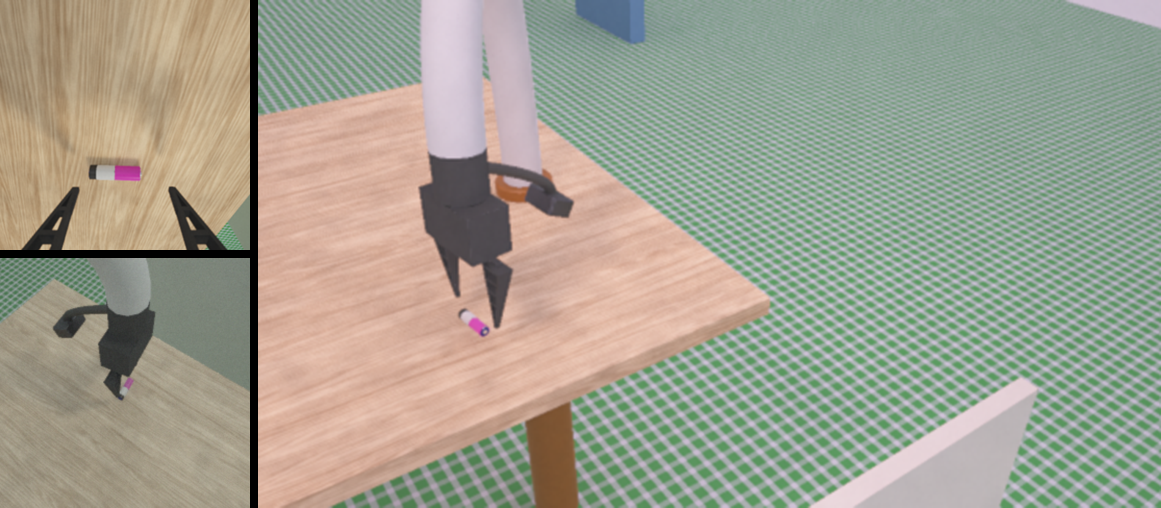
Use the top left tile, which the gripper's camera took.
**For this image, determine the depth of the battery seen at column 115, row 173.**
~148 millimeters

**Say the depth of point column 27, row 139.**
~148 millimeters

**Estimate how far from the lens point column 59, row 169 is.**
~164 millimeters

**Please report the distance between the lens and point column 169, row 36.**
~110 millimeters

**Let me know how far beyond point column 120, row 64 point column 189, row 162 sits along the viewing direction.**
~39 millimeters

